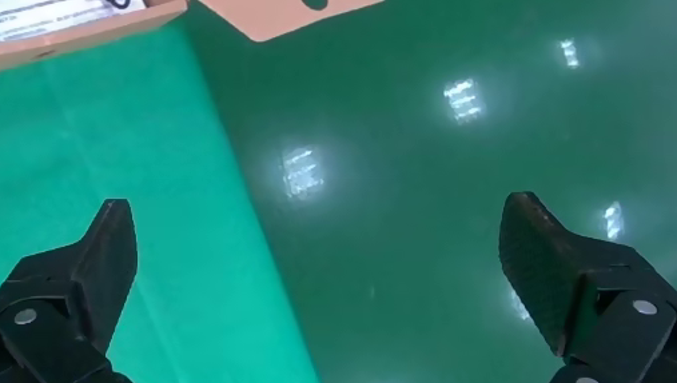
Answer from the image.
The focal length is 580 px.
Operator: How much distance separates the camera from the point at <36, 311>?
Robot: 0.096 meters
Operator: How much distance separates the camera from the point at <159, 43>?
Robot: 0.398 meters
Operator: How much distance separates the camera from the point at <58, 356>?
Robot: 0.087 meters
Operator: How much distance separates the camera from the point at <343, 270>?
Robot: 0.465 meters
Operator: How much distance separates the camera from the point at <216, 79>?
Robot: 0.419 meters
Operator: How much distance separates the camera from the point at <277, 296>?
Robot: 0.439 meters
